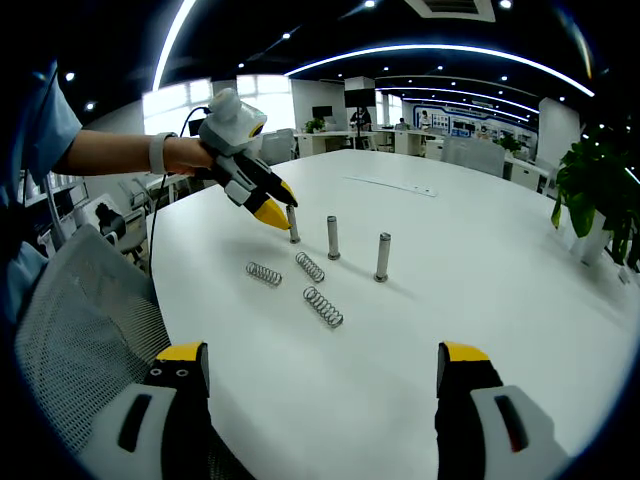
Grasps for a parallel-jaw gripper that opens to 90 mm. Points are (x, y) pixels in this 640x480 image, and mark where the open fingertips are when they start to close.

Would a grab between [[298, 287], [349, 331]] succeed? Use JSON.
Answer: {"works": true}

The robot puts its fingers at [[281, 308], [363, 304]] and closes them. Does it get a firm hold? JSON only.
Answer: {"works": false, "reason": "slips"}

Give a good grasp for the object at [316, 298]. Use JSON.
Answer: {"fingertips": [[300, 285], [349, 333]]}

